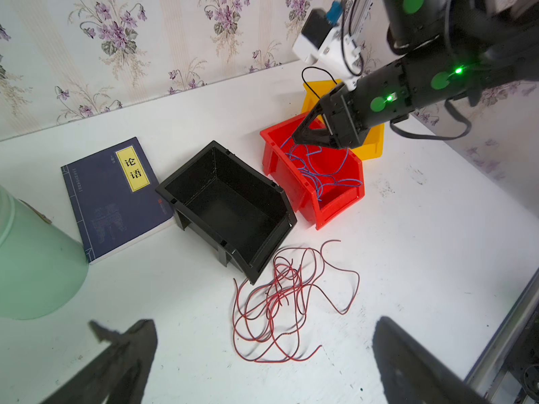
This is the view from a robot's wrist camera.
In the camera's view, would moving the gripper a little to the left bring it sideways nearer to the yellow label at pixel (130, 163)? Yes
Is the left half of the image free of the yellow label at pixel (130, 163)? No
Pushing the dark blue book at pixel (121, 211) from its right side in the image, would it travel toward the edge or the middle of the photo? The edge
